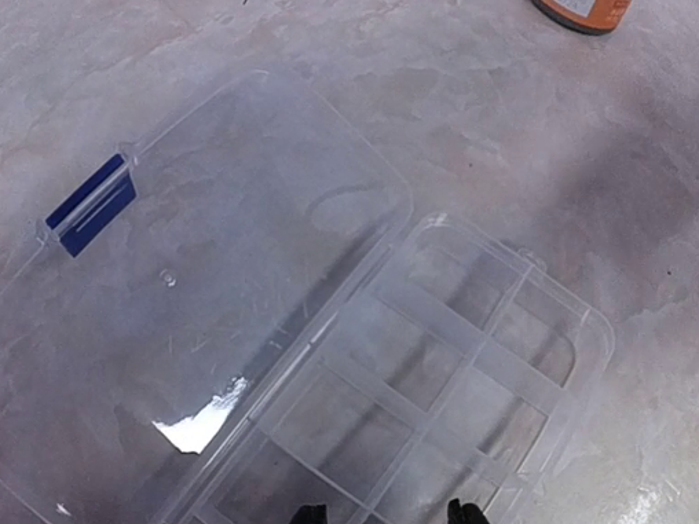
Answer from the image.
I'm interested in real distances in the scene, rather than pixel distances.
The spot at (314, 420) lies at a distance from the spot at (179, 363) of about 4 cm.
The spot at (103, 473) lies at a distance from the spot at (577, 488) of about 13 cm.
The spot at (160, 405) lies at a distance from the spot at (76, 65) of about 15 cm.
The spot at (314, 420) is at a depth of 12 cm.
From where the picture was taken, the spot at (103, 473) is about 11 cm away.
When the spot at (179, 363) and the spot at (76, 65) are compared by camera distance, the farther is the spot at (76, 65).
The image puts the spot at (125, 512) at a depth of 11 cm.
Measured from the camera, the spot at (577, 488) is 12 cm away.
